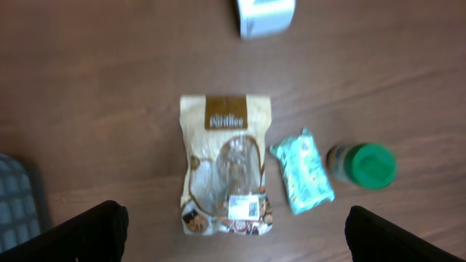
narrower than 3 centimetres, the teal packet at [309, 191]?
no
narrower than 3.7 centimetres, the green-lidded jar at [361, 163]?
no
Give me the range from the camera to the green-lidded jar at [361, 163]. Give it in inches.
approx. 13.1 inches
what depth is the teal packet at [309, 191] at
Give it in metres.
approx. 0.383 metres
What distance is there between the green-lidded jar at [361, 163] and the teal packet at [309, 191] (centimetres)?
approx. 9.3 centimetres
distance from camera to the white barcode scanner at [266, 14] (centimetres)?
approx. 36.4 centimetres
